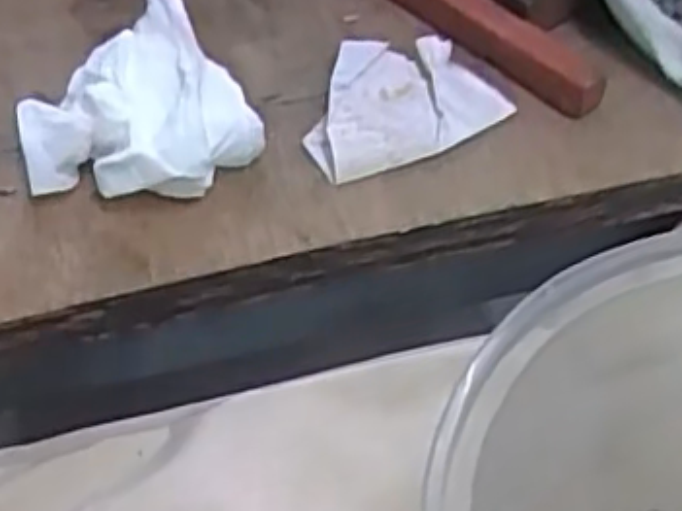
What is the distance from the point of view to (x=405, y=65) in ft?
0.94

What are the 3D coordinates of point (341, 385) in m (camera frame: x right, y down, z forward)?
(0.000, 0.030, 0.256)

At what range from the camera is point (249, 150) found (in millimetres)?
271

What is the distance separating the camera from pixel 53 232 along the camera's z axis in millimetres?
260

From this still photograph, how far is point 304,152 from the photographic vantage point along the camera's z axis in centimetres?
28.2

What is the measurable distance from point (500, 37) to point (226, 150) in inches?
3.32

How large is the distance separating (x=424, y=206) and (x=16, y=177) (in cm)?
10.0

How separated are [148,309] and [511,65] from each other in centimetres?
11.7

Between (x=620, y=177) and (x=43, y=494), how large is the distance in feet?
0.52

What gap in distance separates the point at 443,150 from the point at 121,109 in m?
0.08

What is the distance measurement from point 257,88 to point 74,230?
66mm

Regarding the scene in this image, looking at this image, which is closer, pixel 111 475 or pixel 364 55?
pixel 111 475

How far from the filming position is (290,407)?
0.827 feet

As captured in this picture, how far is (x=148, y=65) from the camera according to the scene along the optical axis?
0.27m

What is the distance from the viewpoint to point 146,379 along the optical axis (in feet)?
0.90

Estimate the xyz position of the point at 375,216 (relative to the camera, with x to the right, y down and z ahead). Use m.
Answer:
(0.008, -0.009, 0.264)

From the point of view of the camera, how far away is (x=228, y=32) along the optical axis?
0.31m

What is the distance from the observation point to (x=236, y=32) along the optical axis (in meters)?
0.31

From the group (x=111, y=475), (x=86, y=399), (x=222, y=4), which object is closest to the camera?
(x=111, y=475)

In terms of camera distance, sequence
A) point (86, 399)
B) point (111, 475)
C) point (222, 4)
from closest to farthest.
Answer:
point (111, 475) → point (86, 399) → point (222, 4)

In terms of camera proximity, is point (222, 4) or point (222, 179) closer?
point (222, 179)

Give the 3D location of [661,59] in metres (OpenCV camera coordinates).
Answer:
(0.085, -0.052, 0.292)

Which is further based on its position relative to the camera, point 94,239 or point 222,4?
point 222,4
